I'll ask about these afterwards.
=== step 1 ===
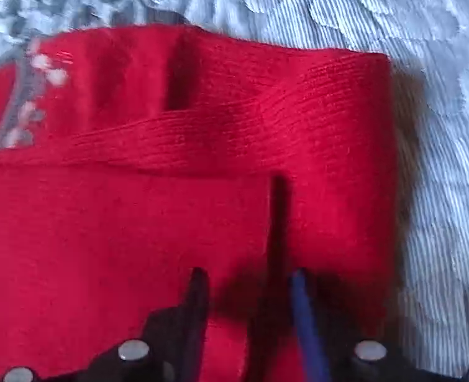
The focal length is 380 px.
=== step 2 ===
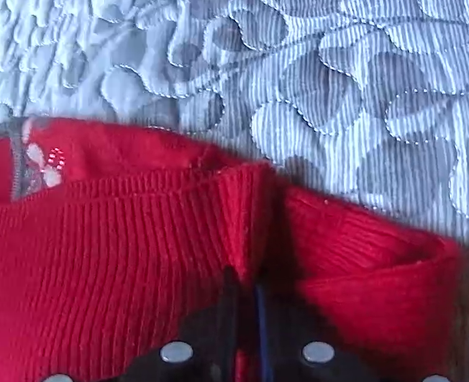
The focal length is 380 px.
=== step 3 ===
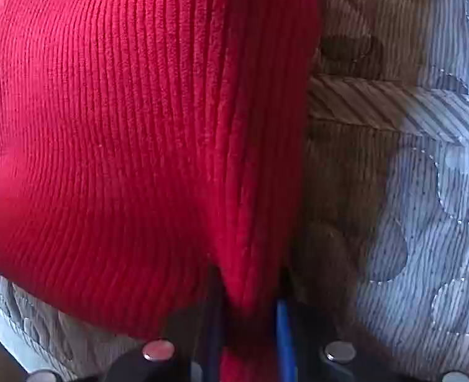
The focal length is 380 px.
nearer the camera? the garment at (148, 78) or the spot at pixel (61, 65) The garment at (148, 78)
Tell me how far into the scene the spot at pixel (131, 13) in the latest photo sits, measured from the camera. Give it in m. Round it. 0.11 m
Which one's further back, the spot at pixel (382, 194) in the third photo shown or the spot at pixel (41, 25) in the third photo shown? The spot at pixel (41, 25) in the third photo shown
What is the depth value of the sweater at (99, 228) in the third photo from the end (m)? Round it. 0.14 m
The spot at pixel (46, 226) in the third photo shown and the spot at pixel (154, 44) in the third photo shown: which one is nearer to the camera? The spot at pixel (154, 44) in the third photo shown
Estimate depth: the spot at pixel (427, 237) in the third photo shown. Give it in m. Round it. 0.10 m
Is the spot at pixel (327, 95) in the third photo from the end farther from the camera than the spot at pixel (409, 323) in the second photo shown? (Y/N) Y
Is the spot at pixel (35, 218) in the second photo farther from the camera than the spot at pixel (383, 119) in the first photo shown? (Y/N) Y
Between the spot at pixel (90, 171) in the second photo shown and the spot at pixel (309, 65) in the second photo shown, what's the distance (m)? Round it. 0.10 m
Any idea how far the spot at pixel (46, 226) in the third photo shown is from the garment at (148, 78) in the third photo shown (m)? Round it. 0.08 m
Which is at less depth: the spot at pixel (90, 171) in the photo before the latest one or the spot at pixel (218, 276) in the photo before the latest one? The spot at pixel (218, 276) in the photo before the latest one
